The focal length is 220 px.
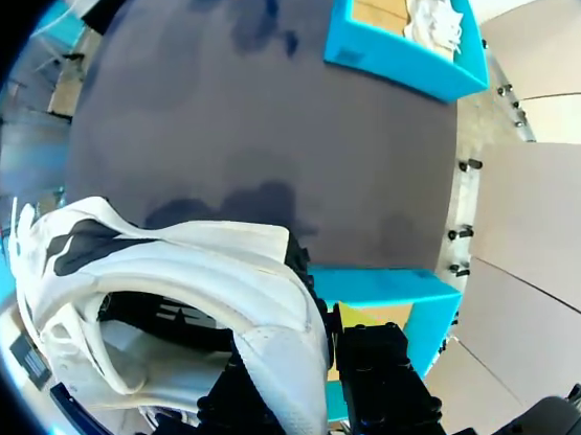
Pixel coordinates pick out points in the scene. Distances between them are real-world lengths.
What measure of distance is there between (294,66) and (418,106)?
0.883ft

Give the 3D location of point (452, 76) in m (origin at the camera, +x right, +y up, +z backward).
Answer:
(0.279, 0.261, -0.255)

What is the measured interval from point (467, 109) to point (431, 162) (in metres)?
1.410

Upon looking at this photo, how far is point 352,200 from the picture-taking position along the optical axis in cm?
39.9

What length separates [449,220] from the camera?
4.090 ft

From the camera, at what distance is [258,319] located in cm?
7.1

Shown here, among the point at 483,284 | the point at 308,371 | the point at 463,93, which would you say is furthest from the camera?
the point at 483,284

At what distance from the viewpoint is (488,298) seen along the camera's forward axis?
96.8 centimetres

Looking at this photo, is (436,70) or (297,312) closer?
(297,312)

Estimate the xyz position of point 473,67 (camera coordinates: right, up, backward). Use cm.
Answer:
(34.7, 30.9, -24.3)

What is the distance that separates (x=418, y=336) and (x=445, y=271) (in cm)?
125.9

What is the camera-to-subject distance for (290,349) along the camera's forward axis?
0.217ft

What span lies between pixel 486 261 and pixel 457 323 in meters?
0.683

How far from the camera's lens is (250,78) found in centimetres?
34.6

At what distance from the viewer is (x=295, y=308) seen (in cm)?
7.9

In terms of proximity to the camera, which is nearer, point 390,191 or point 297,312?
point 297,312

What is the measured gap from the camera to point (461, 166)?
1.173 m

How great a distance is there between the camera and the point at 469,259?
119.8 centimetres

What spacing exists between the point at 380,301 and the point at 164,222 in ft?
1.340

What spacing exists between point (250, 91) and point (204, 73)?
0.108 meters

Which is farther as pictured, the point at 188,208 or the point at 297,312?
the point at 188,208

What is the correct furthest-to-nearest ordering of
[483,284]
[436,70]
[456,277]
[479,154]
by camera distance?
[456,277], [479,154], [483,284], [436,70]

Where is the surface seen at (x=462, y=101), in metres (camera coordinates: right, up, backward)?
(1.229, 0.886, -1.093)
